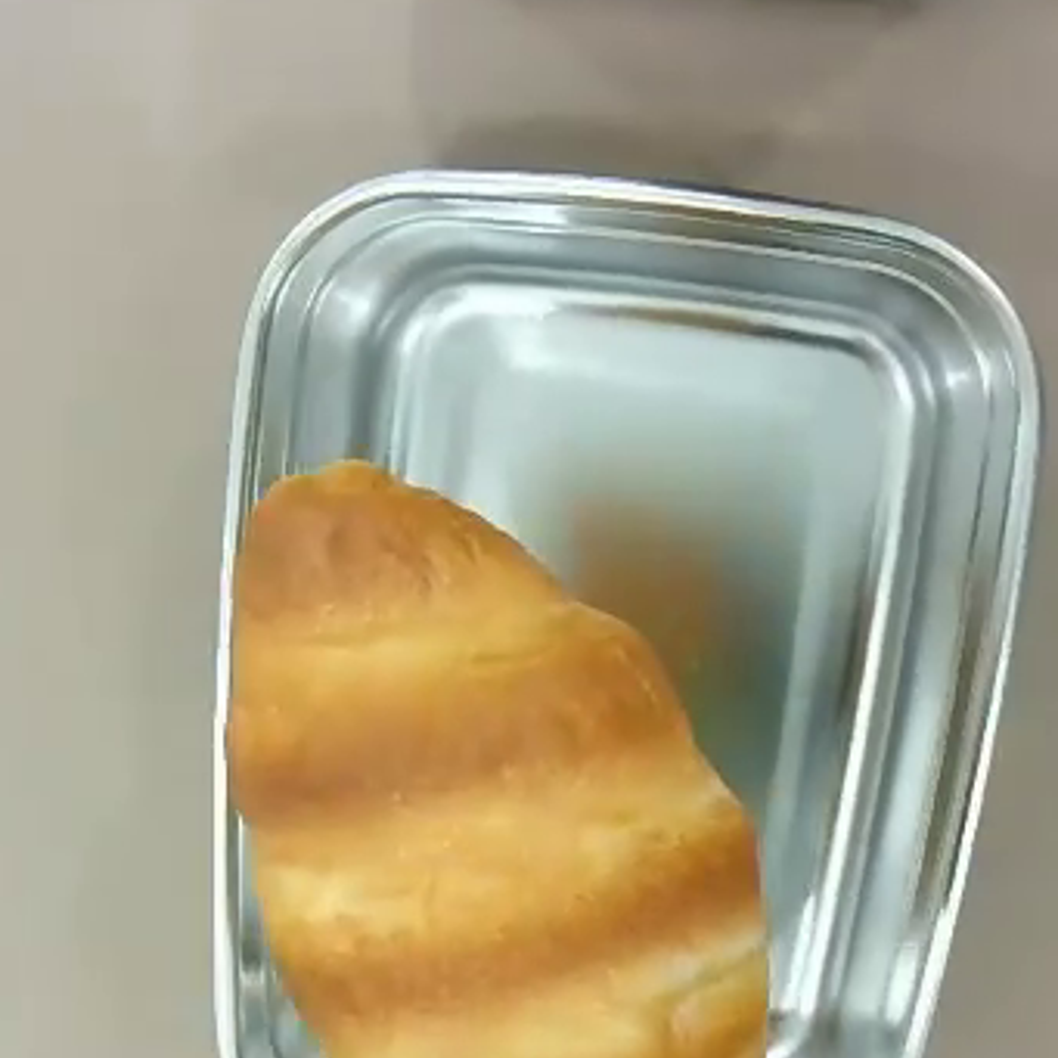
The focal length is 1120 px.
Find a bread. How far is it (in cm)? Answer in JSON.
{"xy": [510, 873], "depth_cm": 9.5}
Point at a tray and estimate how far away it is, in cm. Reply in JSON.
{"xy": [749, 414], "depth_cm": 21.3}
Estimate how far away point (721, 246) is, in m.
0.177
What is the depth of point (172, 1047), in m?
0.277
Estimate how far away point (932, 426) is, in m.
0.202
